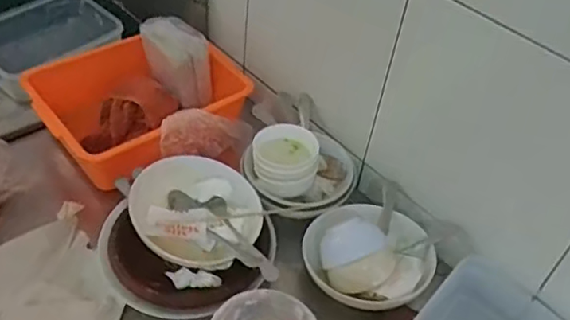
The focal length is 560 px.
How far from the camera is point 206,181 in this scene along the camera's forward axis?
0.77 meters

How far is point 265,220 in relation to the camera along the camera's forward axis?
0.75 meters

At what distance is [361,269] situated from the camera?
706 millimetres

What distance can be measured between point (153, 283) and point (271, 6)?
0.48 meters

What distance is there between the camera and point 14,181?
0.80m

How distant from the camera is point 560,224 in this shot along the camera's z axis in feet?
2.27

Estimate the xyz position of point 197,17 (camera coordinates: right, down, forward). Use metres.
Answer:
(-0.156, -0.253, 1.002)

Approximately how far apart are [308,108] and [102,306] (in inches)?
16.47

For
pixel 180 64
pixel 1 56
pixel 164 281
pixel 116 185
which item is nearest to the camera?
pixel 164 281

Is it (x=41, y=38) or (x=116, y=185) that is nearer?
(x=116, y=185)

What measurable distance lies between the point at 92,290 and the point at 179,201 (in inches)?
6.26

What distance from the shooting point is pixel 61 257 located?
748 mm

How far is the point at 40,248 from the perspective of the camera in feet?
2.43

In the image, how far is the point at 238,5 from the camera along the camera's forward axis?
94.7cm

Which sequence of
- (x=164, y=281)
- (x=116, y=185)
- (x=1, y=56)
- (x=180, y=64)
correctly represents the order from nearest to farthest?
(x=164, y=281), (x=116, y=185), (x=180, y=64), (x=1, y=56)

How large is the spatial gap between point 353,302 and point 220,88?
42.1 cm

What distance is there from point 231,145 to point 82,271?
0.914 ft

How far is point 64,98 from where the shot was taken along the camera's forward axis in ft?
3.07

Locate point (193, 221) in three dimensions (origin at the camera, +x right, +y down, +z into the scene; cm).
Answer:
(-12.0, 8.1, 73.8)

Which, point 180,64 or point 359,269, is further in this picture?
point 180,64

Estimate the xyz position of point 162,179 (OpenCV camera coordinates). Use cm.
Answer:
(-16.7, 2.6, 76.6)

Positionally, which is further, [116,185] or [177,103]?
[177,103]

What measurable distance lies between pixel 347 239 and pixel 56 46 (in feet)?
2.31
